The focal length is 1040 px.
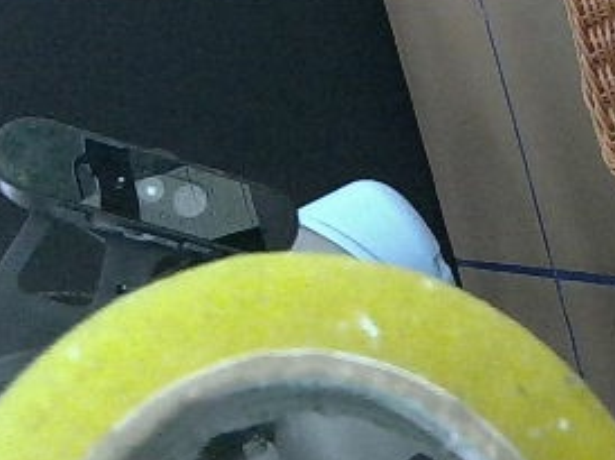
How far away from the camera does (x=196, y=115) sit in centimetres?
138.6

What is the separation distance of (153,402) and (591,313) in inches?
31.03

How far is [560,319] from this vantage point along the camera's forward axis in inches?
40.57

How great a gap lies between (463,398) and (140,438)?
2.35 inches

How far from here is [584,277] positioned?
0.93 m

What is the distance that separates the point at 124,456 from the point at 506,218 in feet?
3.13

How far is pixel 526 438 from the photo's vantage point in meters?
0.20

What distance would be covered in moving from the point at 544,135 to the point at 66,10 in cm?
70.6

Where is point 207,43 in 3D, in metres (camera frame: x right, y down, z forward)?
(-0.130, -0.245, 1.385)

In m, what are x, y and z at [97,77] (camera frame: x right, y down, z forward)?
(-0.266, -0.196, 1.370)

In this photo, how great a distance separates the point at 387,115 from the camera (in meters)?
1.41

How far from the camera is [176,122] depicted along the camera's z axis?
138.3cm

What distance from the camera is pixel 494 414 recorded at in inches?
7.72

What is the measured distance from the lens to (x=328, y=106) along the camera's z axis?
4.598ft

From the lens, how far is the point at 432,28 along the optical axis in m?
1.20

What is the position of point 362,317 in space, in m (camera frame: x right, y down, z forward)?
(0.011, 0.017, 0.204)

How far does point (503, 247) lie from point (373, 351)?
97.5cm

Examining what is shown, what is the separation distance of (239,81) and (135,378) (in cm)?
121.4
